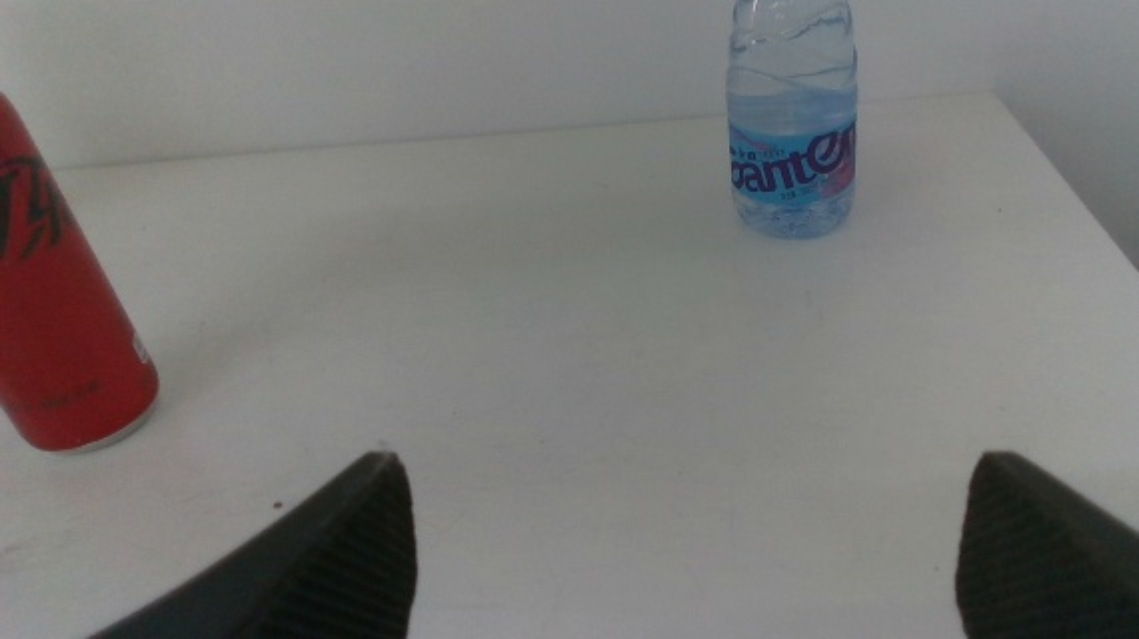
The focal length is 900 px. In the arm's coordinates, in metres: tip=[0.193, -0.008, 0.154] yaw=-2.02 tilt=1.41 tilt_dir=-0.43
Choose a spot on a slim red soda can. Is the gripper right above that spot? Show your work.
Slim red soda can: pixel (76, 368)
Spot straight below the gripper: below the image
Error right in the image ≈ -0.242 m
Error up in the image ≈ 0.207 m
Image right, in the arm's axes = (cos(yaw), sin(yaw)) = (cos(-2.02), sin(-2.02)) = (-0.434, -0.901)
Image up, in the arm's axes = (-sin(yaw), cos(yaw)) = (0.901, -0.434)
Move = error right · image right + error up · image up = -0.242 · (-0.434, -0.901) + 0.207 · (0.901, -0.434) = (0.292, 0.128) m
Target = tip + move = (0.193, -0.008) + (0.292, 0.128) = (0.485, 0.120) m
Length of the move = √(0.292² + 0.128²) = 0.319 m
Lined up (within 0.02 m)? 0.319 ≥ 0.02, so no
